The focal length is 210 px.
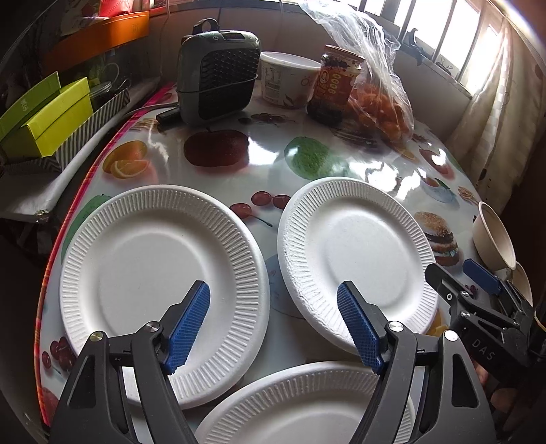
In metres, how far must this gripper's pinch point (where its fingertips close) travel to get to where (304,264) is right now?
0.032

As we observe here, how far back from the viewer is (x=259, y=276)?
0.144 m

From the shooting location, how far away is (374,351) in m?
0.065

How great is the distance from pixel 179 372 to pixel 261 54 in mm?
416

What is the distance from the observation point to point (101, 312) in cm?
11.1

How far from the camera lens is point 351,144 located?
11.32 inches

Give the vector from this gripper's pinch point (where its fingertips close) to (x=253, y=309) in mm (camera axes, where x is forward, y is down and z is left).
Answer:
(2, 19, 12)

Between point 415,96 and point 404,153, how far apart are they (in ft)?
1.177

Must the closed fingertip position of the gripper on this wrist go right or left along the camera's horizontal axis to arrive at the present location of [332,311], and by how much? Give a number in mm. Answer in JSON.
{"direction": "right", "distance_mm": 42}

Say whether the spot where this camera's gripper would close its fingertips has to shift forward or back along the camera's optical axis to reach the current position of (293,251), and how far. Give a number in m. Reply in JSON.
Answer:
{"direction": "forward", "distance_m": 0.021}

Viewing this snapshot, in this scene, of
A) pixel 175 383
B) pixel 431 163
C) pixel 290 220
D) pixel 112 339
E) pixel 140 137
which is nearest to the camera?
pixel 112 339

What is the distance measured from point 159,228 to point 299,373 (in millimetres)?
150

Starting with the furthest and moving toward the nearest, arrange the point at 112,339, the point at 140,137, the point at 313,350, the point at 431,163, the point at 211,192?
the point at 431,163 → the point at 140,137 → the point at 211,192 → the point at 313,350 → the point at 112,339

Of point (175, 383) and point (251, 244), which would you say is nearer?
point (175, 383)

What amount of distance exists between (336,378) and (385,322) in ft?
0.228

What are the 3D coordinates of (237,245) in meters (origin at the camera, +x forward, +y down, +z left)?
(0.154, 0.012, 0.025)

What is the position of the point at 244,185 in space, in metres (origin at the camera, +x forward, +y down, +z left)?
(0.205, -0.043, 0.027)

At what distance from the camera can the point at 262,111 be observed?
0.304m

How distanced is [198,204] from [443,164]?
0.501 m

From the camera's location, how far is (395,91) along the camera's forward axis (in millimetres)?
290

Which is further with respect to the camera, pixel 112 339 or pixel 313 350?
pixel 313 350

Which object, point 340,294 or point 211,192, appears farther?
point 211,192

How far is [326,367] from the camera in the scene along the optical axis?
0.369 feet

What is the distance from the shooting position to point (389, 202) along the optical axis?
8.22 inches

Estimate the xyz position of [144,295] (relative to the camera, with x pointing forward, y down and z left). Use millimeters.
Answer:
(128, 49, 94)

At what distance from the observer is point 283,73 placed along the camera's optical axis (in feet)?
0.876

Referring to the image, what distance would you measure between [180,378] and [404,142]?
0.499m
